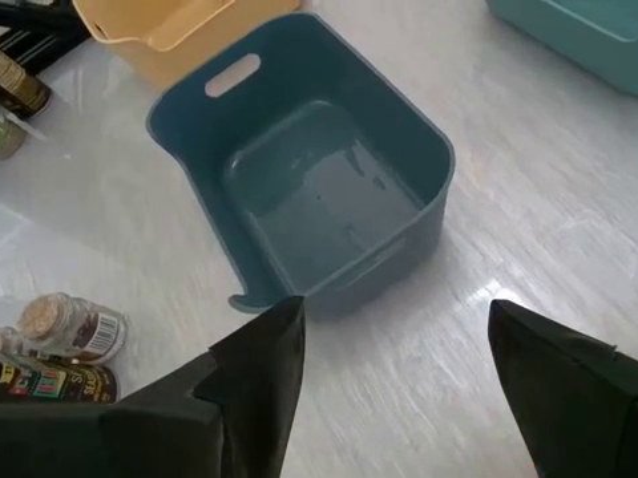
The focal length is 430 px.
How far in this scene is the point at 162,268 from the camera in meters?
0.36

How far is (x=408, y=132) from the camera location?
0.845 feet

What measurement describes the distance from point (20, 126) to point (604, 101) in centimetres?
57.7

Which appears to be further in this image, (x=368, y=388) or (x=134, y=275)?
(x=134, y=275)

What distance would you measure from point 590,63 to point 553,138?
0.193 ft

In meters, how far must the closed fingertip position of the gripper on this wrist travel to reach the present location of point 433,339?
0.16

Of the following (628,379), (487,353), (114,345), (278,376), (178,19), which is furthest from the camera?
(178,19)

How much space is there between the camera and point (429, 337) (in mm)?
259

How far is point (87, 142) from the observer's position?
18.32 inches

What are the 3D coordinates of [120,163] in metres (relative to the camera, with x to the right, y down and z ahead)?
(-0.190, -0.072, 0.433)

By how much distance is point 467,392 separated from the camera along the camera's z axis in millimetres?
238

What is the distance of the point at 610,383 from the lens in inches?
2.35

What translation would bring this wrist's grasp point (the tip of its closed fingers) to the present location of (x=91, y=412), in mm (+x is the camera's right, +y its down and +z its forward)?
(-39, -5, -72)

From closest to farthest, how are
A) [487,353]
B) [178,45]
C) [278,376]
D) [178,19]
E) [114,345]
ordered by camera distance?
[278,376], [487,353], [114,345], [178,45], [178,19]

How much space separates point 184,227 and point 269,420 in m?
0.31

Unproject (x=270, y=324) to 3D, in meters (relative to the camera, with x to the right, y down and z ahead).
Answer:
(-0.010, 0.017, 0.088)

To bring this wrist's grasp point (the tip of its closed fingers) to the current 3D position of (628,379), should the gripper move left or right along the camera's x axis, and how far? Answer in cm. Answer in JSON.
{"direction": "right", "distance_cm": 2.5}

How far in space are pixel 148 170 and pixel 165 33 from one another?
180mm

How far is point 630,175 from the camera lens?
0.833ft

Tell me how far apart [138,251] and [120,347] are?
0.264 ft

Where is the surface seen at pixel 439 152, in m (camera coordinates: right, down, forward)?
(0.066, -0.048, 0.230)

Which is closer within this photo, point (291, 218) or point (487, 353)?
point (487, 353)

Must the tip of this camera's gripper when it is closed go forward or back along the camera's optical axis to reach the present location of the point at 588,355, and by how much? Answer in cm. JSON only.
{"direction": "back", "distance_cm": 3.9}

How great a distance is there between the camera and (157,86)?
43.7 cm

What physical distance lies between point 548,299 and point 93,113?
47.9 centimetres

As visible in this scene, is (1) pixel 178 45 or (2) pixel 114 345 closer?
(2) pixel 114 345

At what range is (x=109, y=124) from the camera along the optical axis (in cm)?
46.7
